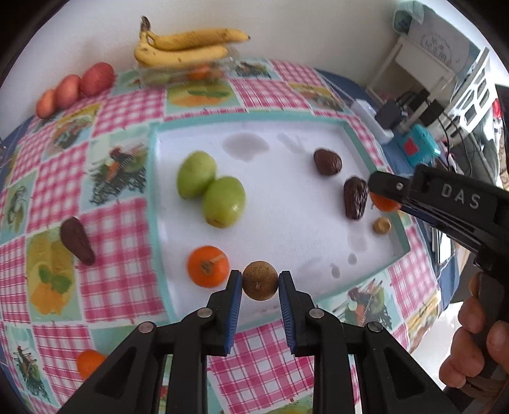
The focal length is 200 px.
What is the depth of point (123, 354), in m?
0.05
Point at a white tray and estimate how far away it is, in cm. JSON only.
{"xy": [286, 223], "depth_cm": 20.5}
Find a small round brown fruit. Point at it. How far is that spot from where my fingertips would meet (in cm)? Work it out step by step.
Where the fingertips would meet: pixel (257, 275), depth ≈ 13.1 cm
Small round brown fruit: pixel (260, 280), depth ≈ 11.7 cm
Forward = object depth - fingertip depth = 11.7 - 13.1 = -1.4 cm
Right of the fingertips ≈ 0.2 cm
Down from the fingertips ≈ 0.0 cm
Total distance = sqrt(forward^2 + right^2 + down^2) = sqrt((-1.4)^2 + 0.2^2 + 0.0^2) = 1.4 cm
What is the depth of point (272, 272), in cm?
12.1
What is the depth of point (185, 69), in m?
0.23
